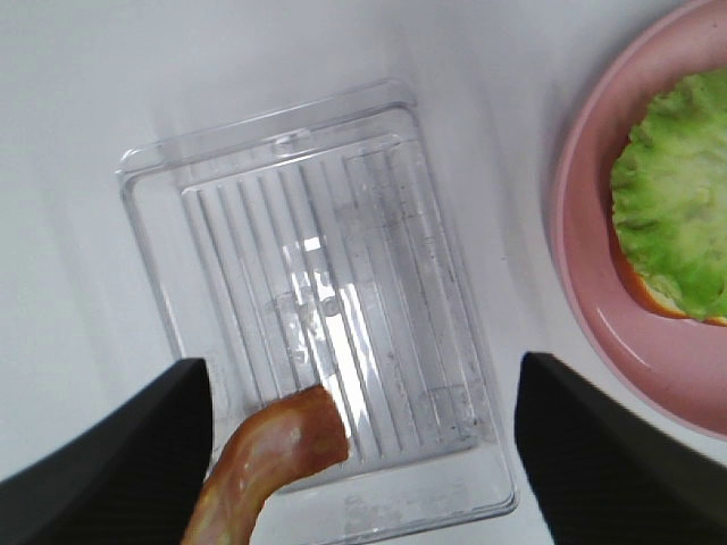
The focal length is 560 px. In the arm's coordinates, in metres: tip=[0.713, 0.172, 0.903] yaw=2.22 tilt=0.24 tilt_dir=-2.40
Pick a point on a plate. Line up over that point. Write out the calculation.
Plate: at (670, 358)
Going straight down, the gripper lands at: (362, 269)
Error right in the image ≈ 0.157 m
Error up in the image ≈ -0.040 m
Image right, in the arm's axes = (cos(yaw), sin(yaw)) = (cos(2.22), sin(2.22)) = (-0.605, 0.797)
Image up, in the arm's axes = (-sin(yaw), cos(yaw)) = (-0.797, -0.605)
Move = error right × image right + error up × image up = 0.157 × (-0.605, 0.797) + (-0.040) × (-0.797, -0.605) = (-0.063, 0.149) m
Goal = tip + move = (0.713, 0.172) + (-0.063, 0.149) = (0.650, 0.321) m
Length of the move = √((-0.063)² + 0.149²) = 0.162 m
Lined up before the move (within 0.02 m)? 0.162 ≥ 0.02, so no
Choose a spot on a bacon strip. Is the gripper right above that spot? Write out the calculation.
Bacon strip: at (289, 442)
Going straight down, the gripper lands at: (362, 269)
Error right in the image ≈ -0.036 m
Error up in the image ≈ -0.092 m
Image right, in the arm's axes = (cos(yaw), sin(yaw)) = (cos(2.22), sin(2.22)) = (-0.605, 0.797)
Image up, in the arm's axes = (-sin(yaw), cos(yaw)) = (-0.797, -0.605)
Move = error right × image right + error up × image up = -0.036 × (-0.605, 0.797) + (-0.092) × (-0.797, -0.605) = (0.095, 0.027) m
Goal = tip + move = (0.713, 0.172) + (0.095, 0.027) = (0.808, 0.199) m
Length of the move = √(0.095² + 0.027²) = 0.099 m
Lined up (within 0.02 m)? 0.099 ≥ 0.02, so no
